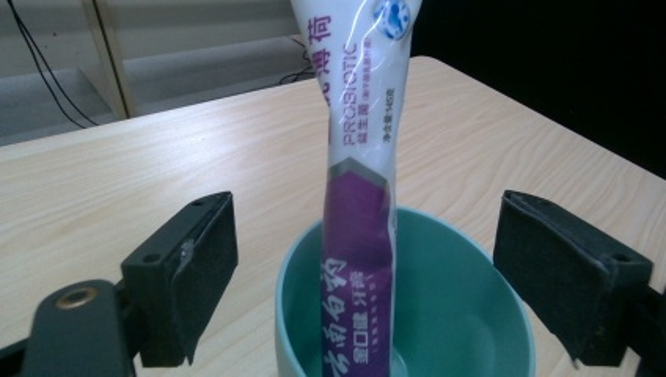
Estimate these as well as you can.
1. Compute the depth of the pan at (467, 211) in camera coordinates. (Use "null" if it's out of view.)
null
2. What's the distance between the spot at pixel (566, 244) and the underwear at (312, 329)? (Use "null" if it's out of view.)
null
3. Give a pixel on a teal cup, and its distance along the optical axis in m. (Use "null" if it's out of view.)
(464, 313), 0.146 m
